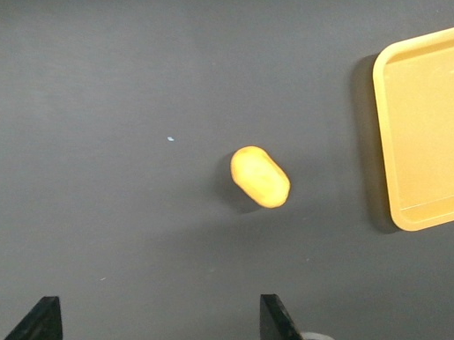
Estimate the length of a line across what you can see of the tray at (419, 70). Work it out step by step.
True size ≈ 26.3 cm
Edge pixels: (417, 37), (417, 229)
Apparent size = 229 − 37 = 192 px
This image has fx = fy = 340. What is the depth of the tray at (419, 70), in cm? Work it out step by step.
Depth = focal length × true size / apparent size = 340 × 26.3 / 192 = 46.6 cm
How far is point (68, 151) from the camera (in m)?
0.46
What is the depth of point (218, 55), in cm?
44.9
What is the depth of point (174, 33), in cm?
44.0
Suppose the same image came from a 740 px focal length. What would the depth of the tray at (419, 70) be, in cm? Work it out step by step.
Depth = focal length × true size / apparent size = 740 × 26.3 / 192 = 101.4 cm
